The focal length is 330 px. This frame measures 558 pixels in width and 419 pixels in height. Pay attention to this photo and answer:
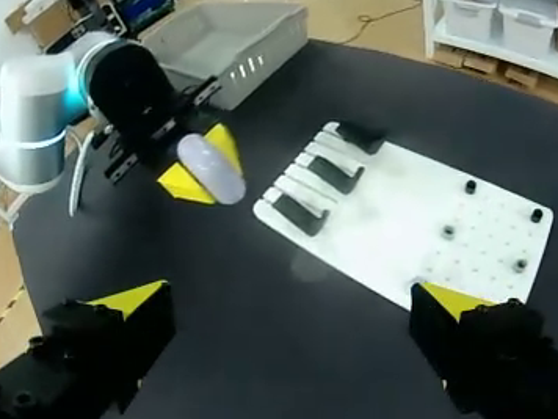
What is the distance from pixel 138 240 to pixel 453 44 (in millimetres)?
1706

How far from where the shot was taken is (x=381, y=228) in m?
0.318

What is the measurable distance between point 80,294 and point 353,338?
0.365 metres

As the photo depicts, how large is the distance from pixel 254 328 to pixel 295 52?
1.527 feet

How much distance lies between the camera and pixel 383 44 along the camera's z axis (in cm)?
172.6

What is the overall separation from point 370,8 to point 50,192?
231.0 cm

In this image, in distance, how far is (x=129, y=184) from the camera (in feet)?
1.586

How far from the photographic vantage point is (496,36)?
1.229m

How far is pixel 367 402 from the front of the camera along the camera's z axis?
0.241 meters

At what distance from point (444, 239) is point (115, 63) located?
0.334 m

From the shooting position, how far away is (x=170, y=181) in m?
0.237

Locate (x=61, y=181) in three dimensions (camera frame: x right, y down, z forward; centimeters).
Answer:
(-43.5, -4.3, 56.0)

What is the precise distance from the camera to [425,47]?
1.602 meters

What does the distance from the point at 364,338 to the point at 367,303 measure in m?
0.033

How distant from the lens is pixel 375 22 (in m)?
1.887

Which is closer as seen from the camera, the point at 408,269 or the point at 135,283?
the point at 408,269

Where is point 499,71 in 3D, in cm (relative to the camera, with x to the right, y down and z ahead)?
(114.9, -69.8, 134.3)

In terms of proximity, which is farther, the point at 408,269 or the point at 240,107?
the point at 240,107

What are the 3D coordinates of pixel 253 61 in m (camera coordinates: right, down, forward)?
(-0.043, -0.228, 0.479)

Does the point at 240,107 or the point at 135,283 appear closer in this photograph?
the point at 135,283

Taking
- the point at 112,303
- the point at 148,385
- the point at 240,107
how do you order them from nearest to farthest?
the point at 112,303 → the point at 148,385 → the point at 240,107

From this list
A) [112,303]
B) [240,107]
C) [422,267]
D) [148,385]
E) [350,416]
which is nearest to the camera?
[112,303]

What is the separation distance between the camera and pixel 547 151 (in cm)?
29.3
